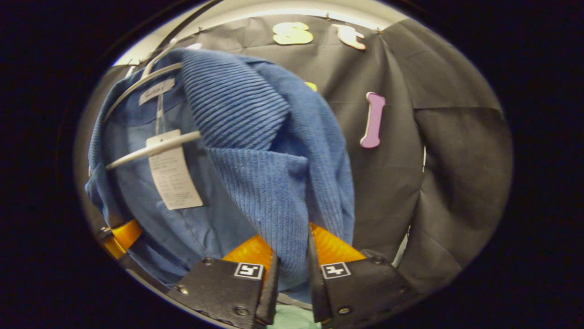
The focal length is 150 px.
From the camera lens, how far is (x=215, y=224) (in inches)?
5.79

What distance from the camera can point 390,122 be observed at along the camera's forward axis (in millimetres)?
598

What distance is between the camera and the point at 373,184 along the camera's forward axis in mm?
686

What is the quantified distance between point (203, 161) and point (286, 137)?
8.3 cm

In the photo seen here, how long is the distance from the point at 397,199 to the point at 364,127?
0.548 metres

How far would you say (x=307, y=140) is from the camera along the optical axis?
108 millimetres

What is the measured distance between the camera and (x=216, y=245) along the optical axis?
0.149 meters

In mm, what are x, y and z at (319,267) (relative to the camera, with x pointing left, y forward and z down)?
(-16, 64, 67)

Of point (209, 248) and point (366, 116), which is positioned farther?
point (366, 116)

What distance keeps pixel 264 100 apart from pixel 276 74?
3.6 cm

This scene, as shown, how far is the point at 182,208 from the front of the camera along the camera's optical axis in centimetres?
13.0

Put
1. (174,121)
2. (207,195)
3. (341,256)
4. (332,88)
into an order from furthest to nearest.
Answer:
(332,88)
(207,195)
(174,121)
(341,256)

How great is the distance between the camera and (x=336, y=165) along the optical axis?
0.427 ft

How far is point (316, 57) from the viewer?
0.494 meters

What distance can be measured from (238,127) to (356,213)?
2.746 feet

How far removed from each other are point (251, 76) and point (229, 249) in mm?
216

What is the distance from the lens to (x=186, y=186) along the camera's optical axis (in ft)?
0.387

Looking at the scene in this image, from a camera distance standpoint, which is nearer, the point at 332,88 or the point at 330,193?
the point at 330,193

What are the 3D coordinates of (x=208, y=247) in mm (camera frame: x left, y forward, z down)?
(115, 146, 128)

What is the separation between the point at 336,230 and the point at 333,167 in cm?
6.8

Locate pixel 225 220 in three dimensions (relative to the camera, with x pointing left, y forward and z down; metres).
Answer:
(0.077, 0.146, 0.073)

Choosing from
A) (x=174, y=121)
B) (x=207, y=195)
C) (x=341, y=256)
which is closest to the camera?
(x=341, y=256)
